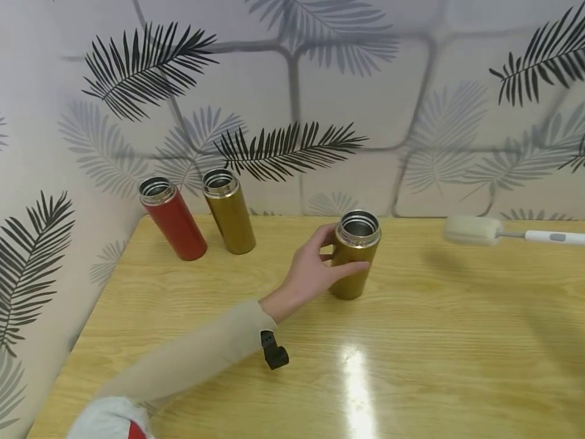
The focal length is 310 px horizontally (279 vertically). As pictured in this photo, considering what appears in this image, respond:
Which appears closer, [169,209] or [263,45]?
[263,45]

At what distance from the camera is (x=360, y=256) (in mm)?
457

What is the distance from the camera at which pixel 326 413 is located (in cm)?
45.9

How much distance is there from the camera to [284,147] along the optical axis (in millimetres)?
570

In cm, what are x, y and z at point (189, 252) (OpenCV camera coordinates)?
(-20.9, 7.6, 63.6)

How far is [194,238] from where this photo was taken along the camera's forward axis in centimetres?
62.3

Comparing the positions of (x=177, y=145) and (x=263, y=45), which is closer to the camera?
(x=263, y=45)

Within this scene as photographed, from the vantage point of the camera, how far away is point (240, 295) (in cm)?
58.6

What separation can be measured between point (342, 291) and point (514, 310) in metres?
0.29

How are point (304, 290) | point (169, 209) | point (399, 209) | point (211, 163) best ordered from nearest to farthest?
1. point (304, 290)
2. point (169, 209)
3. point (211, 163)
4. point (399, 209)

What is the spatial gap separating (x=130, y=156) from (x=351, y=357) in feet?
1.85

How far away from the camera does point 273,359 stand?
1.373 ft

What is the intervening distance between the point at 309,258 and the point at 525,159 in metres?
0.43

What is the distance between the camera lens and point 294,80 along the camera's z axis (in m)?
0.47

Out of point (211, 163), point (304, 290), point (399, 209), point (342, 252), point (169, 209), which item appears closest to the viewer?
point (304, 290)

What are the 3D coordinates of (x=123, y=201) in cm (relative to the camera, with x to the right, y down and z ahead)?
(-37.0, -4.4, 67.9)

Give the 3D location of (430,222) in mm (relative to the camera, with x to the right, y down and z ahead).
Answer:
(293, 8, 675)

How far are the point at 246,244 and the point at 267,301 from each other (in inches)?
9.52

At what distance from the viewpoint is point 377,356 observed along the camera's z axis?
49.0cm

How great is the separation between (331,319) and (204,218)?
38.2 centimetres

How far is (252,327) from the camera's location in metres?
0.39

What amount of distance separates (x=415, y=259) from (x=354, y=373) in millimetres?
265

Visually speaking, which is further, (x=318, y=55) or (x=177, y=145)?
(x=177, y=145)
